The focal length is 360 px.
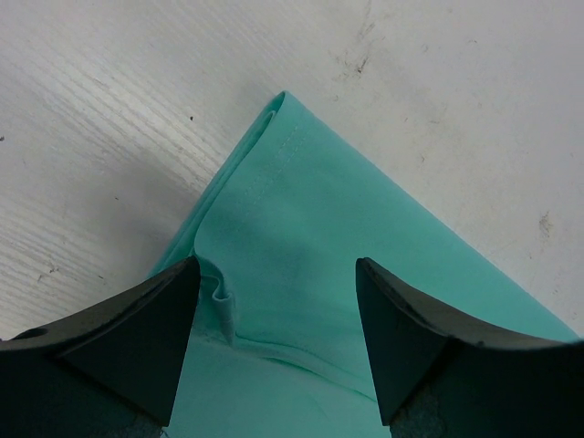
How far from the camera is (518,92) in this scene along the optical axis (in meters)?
0.240

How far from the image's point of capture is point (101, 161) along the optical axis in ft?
0.505

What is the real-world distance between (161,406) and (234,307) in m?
0.076

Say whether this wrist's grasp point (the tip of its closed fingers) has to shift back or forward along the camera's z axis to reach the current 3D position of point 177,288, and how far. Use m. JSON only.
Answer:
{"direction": "back", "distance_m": 0.029}

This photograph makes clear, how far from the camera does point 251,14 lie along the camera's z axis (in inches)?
6.65

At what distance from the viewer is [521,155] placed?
249 millimetres

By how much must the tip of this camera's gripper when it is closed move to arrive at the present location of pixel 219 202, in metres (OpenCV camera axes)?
(-0.029, -0.027, 0.024)

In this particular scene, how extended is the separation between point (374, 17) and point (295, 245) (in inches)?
5.13

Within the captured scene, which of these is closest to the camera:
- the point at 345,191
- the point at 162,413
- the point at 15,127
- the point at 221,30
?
the point at 162,413

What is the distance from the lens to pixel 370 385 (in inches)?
8.75

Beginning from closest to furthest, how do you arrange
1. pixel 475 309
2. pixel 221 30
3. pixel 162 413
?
pixel 162 413, pixel 221 30, pixel 475 309

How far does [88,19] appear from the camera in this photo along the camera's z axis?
0.477 ft

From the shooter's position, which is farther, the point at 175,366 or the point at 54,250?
the point at 54,250

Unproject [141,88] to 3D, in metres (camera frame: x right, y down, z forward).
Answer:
(-0.065, -0.059, 0.156)

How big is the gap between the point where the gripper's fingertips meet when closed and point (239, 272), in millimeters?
38

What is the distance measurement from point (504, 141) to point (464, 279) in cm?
9.7

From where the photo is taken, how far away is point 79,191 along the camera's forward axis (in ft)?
0.500

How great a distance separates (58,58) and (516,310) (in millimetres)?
319

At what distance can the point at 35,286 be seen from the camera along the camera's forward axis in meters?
0.151

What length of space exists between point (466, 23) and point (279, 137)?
142mm

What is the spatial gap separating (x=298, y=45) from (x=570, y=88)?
21.5 cm

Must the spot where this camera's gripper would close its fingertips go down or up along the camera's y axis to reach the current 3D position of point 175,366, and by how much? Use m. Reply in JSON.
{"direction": "down", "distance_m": 0.030}

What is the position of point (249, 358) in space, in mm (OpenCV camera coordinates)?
(-22, 72, 190)

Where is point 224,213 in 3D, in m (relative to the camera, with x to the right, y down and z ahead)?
(-0.032, -0.005, 0.175)

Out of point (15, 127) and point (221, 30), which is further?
point (221, 30)

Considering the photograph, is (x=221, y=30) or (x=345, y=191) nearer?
(x=221, y=30)

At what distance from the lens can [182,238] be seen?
169mm
